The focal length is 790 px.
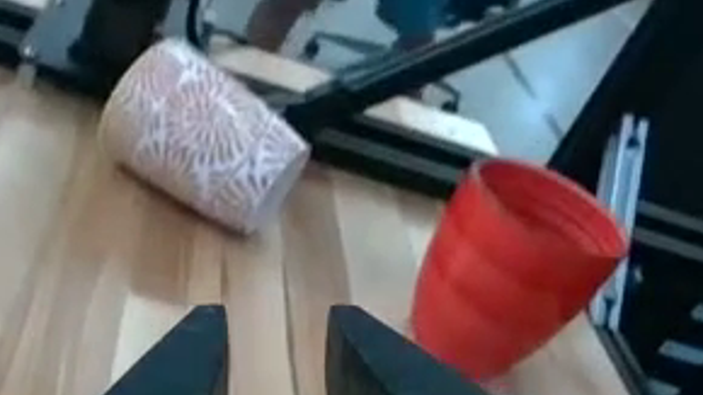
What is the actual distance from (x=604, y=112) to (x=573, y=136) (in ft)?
0.10

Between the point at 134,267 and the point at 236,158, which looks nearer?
the point at 134,267

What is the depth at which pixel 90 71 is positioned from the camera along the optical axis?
1.717 feet

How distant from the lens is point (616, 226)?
445 millimetres

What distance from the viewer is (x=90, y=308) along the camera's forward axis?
374 millimetres

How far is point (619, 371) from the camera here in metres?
0.53

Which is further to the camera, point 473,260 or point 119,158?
point 119,158

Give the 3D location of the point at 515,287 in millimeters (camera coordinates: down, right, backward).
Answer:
(45, 79, -413)

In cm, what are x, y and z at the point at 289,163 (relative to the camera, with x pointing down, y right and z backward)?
(-2.0, -3.7, -45.5)

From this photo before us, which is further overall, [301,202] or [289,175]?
[301,202]

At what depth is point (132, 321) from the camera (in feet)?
1.24

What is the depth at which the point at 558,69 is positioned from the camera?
430.1cm

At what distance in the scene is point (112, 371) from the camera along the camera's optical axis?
13.65 inches

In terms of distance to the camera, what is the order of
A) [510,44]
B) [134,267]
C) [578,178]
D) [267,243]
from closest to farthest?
[134,267], [267,243], [510,44], [578,178]

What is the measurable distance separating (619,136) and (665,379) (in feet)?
0.84

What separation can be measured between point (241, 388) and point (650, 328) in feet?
1.48

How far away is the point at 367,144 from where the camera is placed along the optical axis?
0.62m

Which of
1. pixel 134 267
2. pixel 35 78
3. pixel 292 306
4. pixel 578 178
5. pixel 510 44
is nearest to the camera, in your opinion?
pixel 134 267

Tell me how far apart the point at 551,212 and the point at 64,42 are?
0.34 meters

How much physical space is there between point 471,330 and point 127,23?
0.30m

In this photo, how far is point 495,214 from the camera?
407 mm

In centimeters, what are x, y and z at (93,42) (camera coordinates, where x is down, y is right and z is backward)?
(-11.0, -18.2, -53.4)

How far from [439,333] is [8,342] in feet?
0.76
